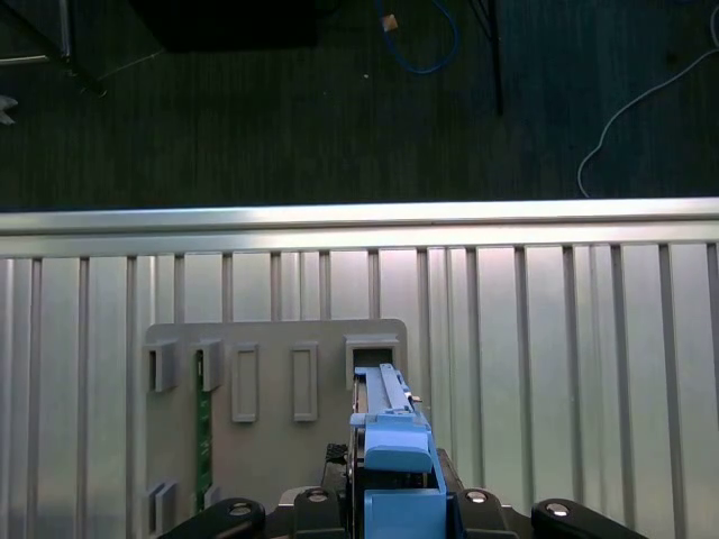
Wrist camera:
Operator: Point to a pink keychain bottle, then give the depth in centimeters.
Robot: Can't see any pink keychain bottle
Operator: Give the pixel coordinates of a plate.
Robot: x=282, y=448
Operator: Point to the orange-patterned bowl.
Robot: Not in frame
